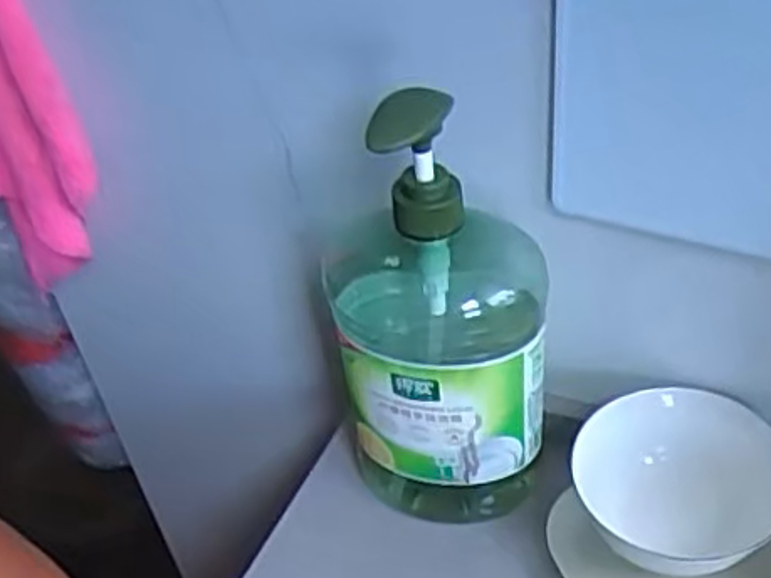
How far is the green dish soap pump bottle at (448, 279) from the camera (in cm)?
53.6
